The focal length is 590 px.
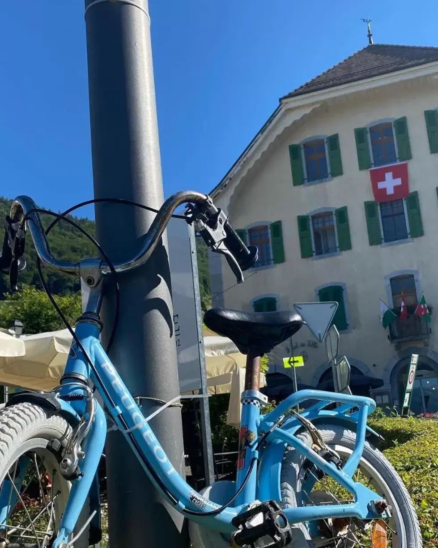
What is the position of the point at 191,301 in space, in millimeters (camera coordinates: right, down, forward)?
(-139, 143, 2991)

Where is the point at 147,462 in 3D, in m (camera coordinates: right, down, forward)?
(-0.23, 0.61, 1.89)

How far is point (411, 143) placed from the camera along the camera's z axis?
24.5 metres

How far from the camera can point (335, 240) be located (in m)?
25.0

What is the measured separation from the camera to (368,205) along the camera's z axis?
24576mm

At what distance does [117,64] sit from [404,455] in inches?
137

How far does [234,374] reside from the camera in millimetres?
8757

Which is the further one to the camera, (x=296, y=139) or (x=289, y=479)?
(x=296, y=139)

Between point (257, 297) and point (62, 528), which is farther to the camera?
point (257, 297)

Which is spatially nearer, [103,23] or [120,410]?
[120,410]

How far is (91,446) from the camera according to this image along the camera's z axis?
5.76 ft

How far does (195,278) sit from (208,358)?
574 centimetres

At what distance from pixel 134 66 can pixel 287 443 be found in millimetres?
1646

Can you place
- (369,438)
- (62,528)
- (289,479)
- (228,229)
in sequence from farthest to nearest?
(369,438) > (228,229) > (289,479) > (62,528)

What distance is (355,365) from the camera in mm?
23465

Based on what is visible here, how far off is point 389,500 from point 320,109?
2501 centimetres

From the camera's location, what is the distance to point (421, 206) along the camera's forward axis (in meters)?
23.9

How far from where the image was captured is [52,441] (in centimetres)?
168

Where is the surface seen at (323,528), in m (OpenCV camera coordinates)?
(0.40, 0.99, 2.21)

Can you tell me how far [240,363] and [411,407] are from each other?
616 inches

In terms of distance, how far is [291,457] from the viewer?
225 cm

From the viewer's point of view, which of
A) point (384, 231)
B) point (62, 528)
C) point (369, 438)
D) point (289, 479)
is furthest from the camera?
point (384, 231)

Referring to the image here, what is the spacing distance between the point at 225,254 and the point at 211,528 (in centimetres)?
120
